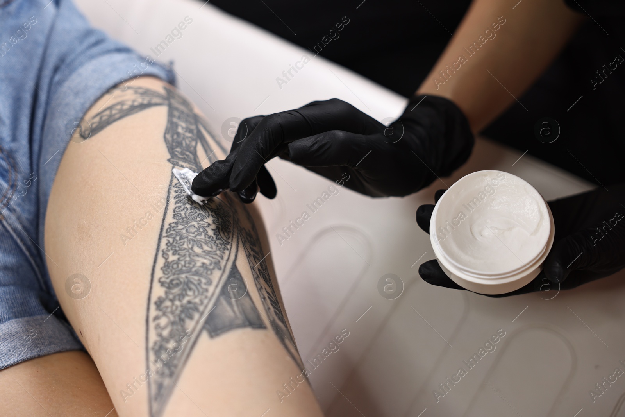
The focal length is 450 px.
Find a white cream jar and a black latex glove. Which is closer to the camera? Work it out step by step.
White cream jar: pixel (491, 232), depth ≈ 25.0 cm
Black latex glove: pixel (347, 148), depth ≈ 28.3 cm
Compare the depths: 25.0 < 28.3
Closer to the camera: white cream jar
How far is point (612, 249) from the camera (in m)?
0.295
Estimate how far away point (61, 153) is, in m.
0.333
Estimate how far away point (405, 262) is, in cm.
33.5
